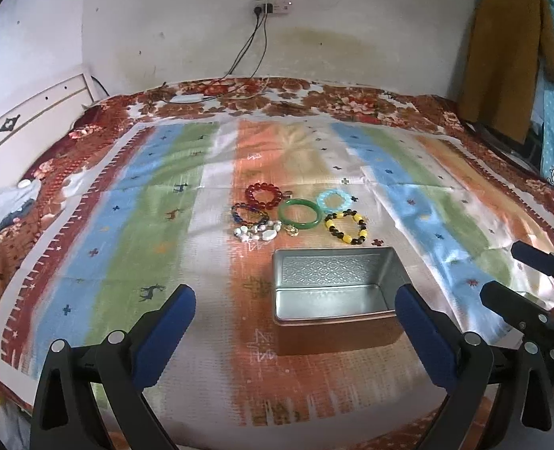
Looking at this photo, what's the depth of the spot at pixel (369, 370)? 209 millimeters
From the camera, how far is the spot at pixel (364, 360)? 218 millimeters
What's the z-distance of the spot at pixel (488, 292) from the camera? 103 millimeters
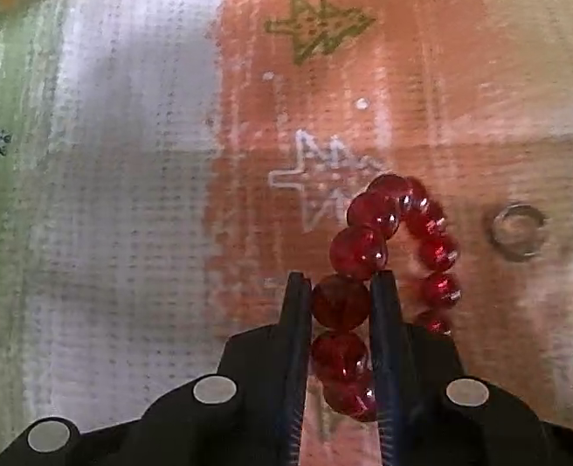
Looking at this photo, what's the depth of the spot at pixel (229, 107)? 191 millimeters
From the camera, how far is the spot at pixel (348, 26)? 201 millimeters
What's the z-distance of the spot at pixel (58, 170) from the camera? 183 millimeters
